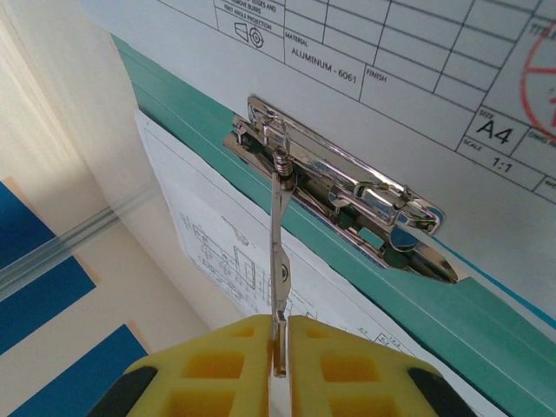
The z-distance from the camera to the clip at pixel (347, 200) is 11.1 centimeters.
The z-distance from the camera to the surface at (521, 255) is 7.9 centimeters.
The clip at pixel (347, 200) and the surface at (367, 353) are 5.3 centimeters apart.
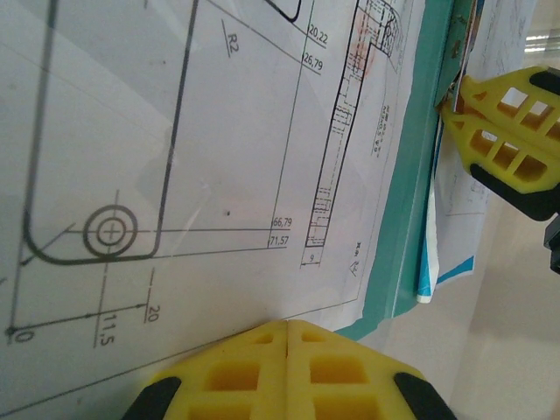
The z-distance from the camera to the files at pixel (219, 157) is 6.6 centimeters.
The z-distance from the camera to the surface at (298, 184) is 8.7 centimeters.
The surface at (284, 335) and the files at pixel (219, 157) are 4.4 centimeters apart.
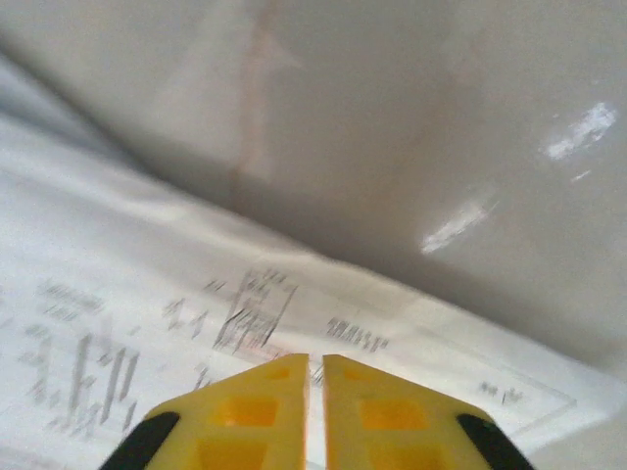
The z-distance from the camera to the slightly lifted printed sheet at pixel (147, 323) is 11.5 centimeters.
The z-distance from the camera to the surface at (352, 223) is 9.3 centimeters.
The surface at (178, 14) and the slightly lifted printed sheet at pixel (147, 323) are 8.4 centimeters apart.
